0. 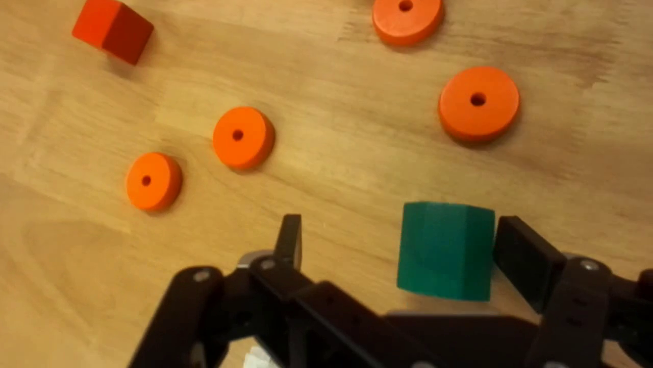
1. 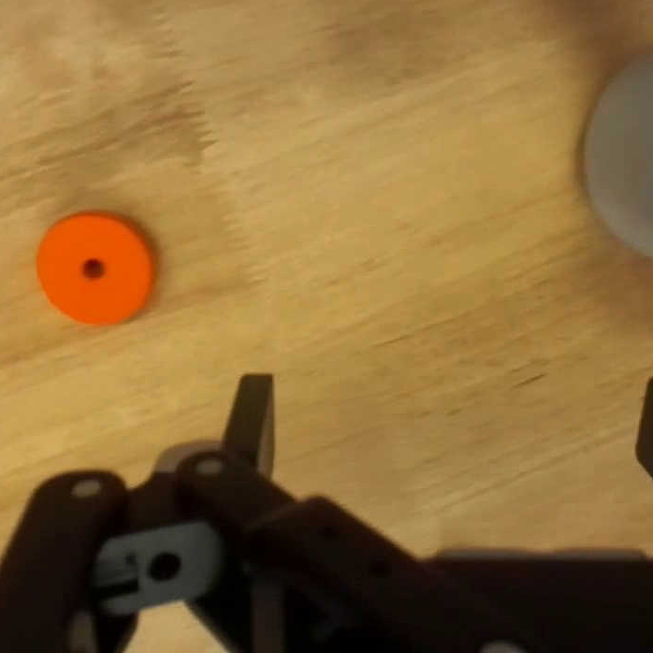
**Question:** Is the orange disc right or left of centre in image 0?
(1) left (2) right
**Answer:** (2) right

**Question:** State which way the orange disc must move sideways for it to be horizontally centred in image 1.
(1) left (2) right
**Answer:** (2) right

